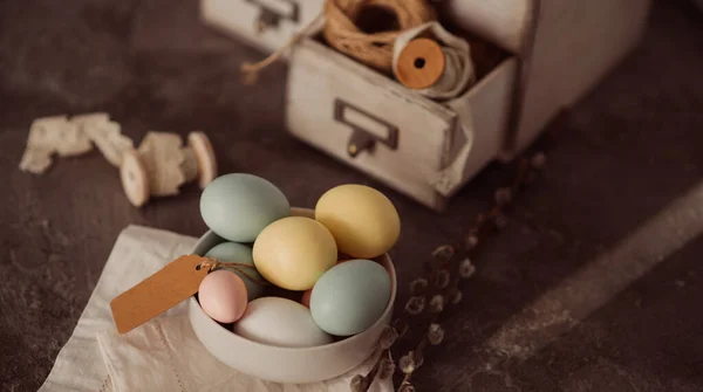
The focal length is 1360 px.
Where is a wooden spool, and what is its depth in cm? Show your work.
Position in the image: (188, 167)
Endpoints: (122, 183), (213, 155)
Size in the image = sqrt((213 - 122)^2 + (183 - 155)^2) = 95 px
Physical size: about 7.2 cm
Distance from the camera = focal length * physical size / size in the image = 1360 * 7.2 / 95 = 103.1 cm
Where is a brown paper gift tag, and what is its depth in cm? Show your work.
Position in the image: (158, 293)
Endpoints: (115, 321), (206, 259)
Size in the image = sqrt((206 - 115)^2 + (321 - 259)^2) = 110 px
Physical size: about 7.0 cm
Distance from the camera = focal length * physical size / size in the image = 1360 * 7.0 / 110 = 86.5 cm
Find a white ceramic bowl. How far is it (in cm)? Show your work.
Position in the image: (286, 356)
Endpoints: (192, 325), (373, 349)
Size in the image = sqrt((373 - 192)^2 + (349 - 325)^2) = 183 px
Physical size: about 11.3 cm
Distance from the camera = focal length * physical size / size in the image = 1360 * 11.3 / 183 = 84.0 cm
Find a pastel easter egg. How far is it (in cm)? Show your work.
Position in the image: (280, 324)
Endpoints: (241, 316), (330, 336)
Size in the image = sqrt((330 - 241)^2 + (336 - 316)^2) = 91 px
Physical size: about 5.6 cm
Distance from the camera = focal length * physical size / size in the image = 1360 * 5.6 / 91 = 83.7 cm
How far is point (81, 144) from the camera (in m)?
1.060
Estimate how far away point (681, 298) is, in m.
0.971
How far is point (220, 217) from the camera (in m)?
0.872
